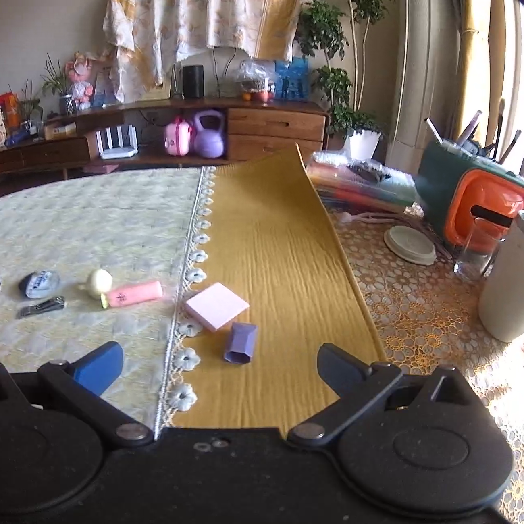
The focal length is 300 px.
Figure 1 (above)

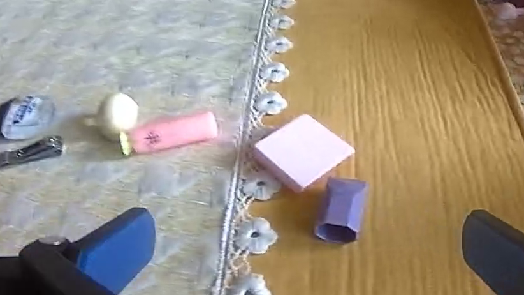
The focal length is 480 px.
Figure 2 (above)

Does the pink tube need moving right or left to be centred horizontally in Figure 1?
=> right
